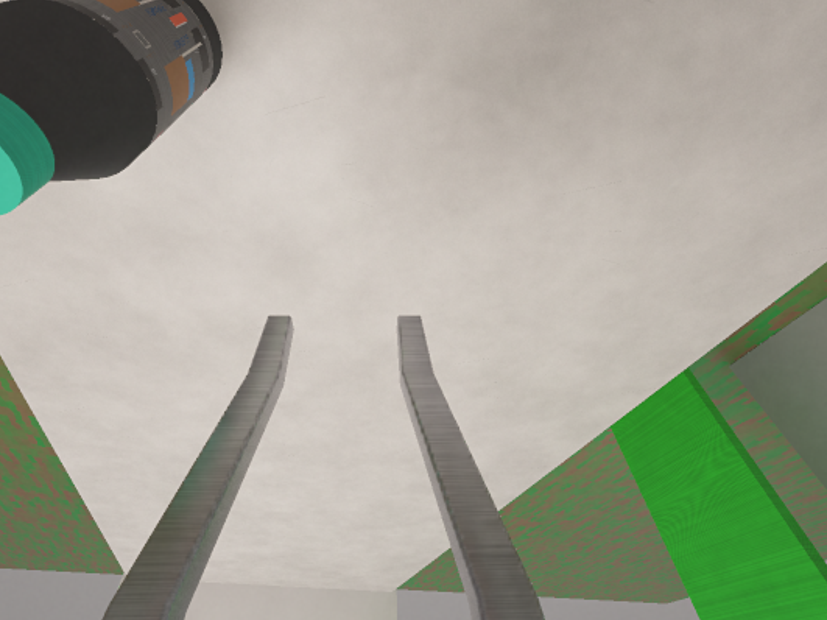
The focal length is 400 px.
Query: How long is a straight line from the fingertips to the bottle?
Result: Something like 111 mm.
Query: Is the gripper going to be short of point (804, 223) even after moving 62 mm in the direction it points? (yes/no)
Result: Yes
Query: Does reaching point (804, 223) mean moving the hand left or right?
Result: It's right for point (804, 223).
